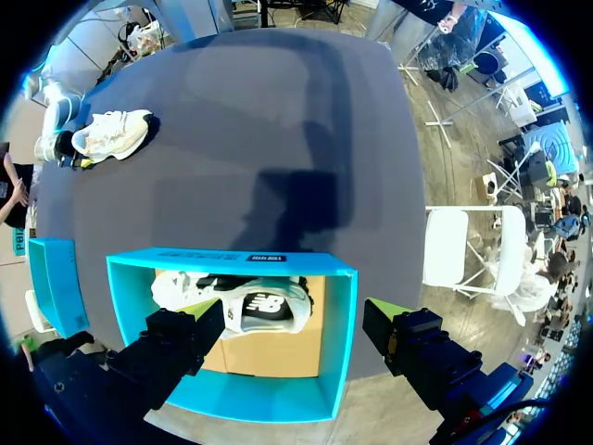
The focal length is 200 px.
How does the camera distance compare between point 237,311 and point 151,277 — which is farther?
point 151,277

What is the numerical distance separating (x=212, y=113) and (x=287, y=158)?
0.658ft

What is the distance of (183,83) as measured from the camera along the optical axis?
339mm

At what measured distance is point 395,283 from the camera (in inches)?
14.61

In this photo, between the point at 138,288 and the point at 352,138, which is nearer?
the point at 138,288

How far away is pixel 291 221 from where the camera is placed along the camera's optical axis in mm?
356

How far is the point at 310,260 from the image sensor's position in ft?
0.91

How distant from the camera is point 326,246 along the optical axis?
0.36 meters

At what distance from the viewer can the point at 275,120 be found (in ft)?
1.16

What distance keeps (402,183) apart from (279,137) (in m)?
0.28

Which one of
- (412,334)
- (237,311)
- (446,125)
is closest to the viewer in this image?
(412,334)

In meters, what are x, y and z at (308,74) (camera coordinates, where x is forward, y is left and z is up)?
(0.359, -0.031, 0.359)

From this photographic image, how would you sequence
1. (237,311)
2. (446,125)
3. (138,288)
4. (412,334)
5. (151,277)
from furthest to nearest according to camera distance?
(446,125)
(151,277)
(138,288)
(237,311)
(412,334)

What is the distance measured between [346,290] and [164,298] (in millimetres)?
299

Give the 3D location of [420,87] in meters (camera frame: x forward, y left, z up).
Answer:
(1.204, -1.176, 1.311)

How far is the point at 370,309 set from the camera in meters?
0.10

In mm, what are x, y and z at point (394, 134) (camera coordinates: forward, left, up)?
(372, -227, 211)

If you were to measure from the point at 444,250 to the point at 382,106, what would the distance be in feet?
2.51

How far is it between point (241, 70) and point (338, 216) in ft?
1.36

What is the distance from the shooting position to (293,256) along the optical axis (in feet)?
1.01

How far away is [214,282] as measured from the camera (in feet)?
0.90

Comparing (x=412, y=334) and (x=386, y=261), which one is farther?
(x=386, y=261)

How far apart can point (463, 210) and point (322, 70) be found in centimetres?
97.6
